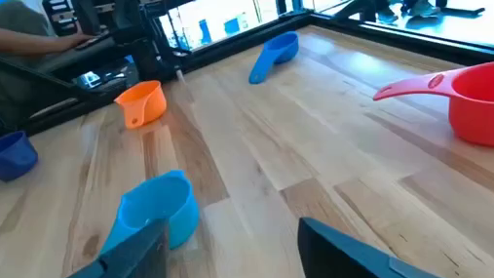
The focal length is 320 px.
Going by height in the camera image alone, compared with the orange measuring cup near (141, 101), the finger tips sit lower.
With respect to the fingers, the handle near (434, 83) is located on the right.
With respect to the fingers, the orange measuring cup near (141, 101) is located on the left.
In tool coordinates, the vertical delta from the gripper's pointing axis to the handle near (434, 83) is 35mm up.
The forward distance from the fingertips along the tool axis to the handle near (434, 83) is 200mm.
